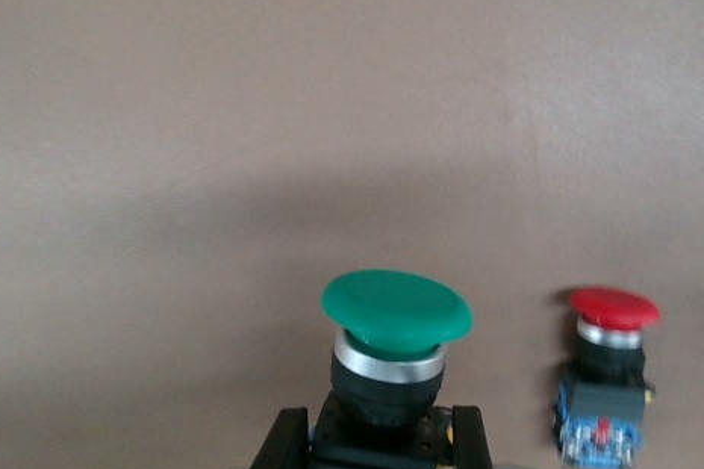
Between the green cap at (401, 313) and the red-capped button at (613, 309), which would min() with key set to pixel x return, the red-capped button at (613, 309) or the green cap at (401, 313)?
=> the green cap
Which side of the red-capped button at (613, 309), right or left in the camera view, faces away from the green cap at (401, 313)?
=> right
